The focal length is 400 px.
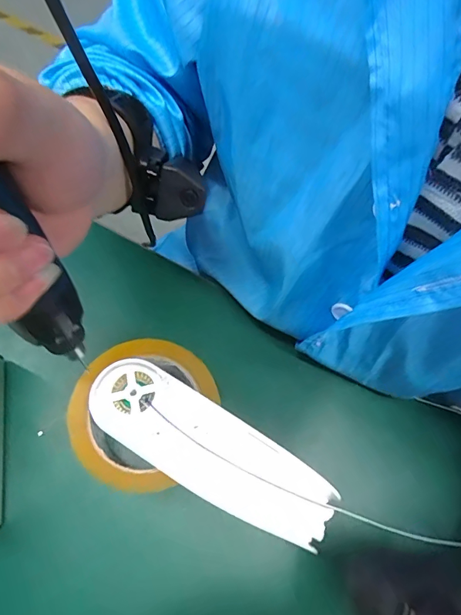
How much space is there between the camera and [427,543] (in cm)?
29.9

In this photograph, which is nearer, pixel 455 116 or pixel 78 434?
pixel 455 116

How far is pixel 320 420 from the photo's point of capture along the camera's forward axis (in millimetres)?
334

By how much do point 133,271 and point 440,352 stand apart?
255 millimetres

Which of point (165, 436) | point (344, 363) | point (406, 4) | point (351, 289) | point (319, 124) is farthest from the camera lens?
point (344, 363)

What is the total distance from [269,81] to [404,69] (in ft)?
0.275

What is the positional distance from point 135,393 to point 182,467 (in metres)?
0.055

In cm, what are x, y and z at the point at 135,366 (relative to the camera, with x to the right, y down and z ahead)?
(-6.4, 4.0, 26.6)

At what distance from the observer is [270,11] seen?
8.17 inches

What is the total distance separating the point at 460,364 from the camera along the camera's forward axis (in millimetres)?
242

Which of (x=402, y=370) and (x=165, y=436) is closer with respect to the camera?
(x=165, y=436)

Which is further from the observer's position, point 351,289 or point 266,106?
point 351,289

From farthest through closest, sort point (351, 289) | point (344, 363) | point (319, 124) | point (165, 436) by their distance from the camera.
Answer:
point (344, 363) > point (351, 289) > point (165, 436) > point (319, 124)

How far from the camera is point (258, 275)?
346 mm

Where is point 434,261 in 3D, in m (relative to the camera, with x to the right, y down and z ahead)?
(0.103, -0.023, 0.201)

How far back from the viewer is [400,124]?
0.176 m

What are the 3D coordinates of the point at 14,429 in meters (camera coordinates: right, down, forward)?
(-0.166, 0.094, 0.303)

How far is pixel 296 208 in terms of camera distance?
25.6 cm

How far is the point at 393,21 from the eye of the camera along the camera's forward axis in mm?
161

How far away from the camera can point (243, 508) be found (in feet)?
0.796

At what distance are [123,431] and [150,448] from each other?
0.066ft

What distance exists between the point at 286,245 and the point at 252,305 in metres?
0.079

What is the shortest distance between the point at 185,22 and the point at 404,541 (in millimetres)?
386
